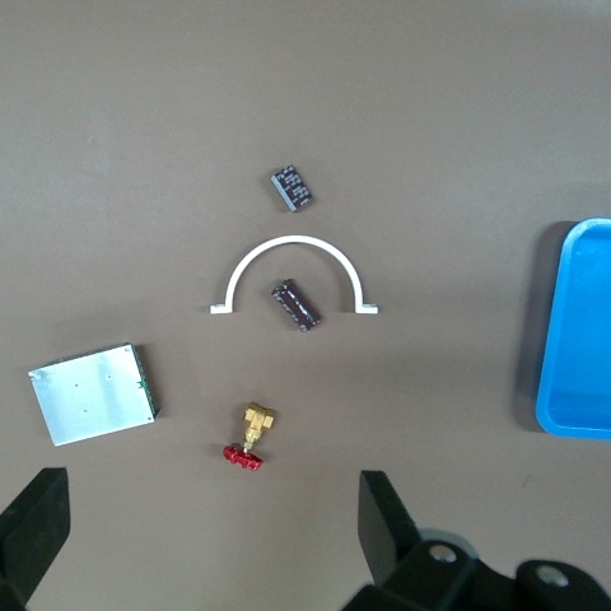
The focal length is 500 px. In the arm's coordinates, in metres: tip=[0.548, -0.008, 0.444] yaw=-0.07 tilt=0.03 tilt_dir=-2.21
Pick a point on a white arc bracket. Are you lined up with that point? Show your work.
White arc bracket: pixel (222, 308)
Going straight down, the gripper lands at: (241, 321)
Offset right in the picture ≈ -0.022 m
Offset up in the picture ≈ 0.018 m
Picture right, in the arm's axes = (cos(yaw), sin(yaw)) = (cos(-0.07), sin(-0.07)) = (0.998, -0.070)
Picture up, in the arm's axes = (-sin(yaw), cos(yaw)) = (0.070, 0.998)
Move = offset right × picture right + offset up × picture up = -0.022 × (0.998, -0.070) + 0.018 × (0.070, 0.998) = (-0.021, 0.020) m
Target = tip + move = (0.548, -0.008) + (-0.021, 0.020) = (0.527, 0.012) m
Distance to move = √((-0.021)² + 0.020²) = 0.029 m
Lined up (within 0.02 m)? 0.029 ≥ 0.02, so no
